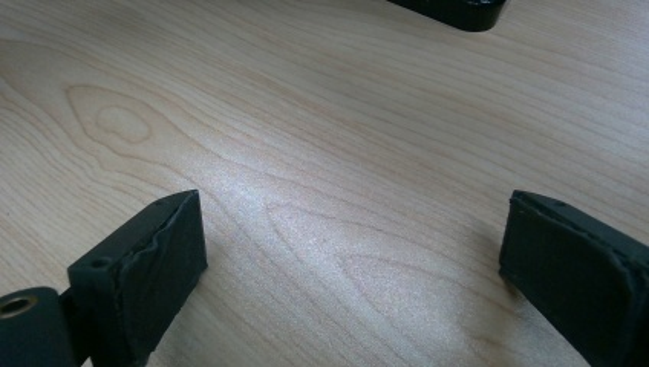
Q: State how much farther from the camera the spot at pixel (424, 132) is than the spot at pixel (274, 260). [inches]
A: 0.8 in
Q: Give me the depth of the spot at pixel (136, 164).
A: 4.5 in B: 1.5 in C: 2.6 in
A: A
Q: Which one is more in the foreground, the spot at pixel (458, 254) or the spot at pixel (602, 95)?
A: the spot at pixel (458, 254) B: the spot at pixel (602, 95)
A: A
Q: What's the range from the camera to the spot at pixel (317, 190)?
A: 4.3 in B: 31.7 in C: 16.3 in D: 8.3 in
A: A
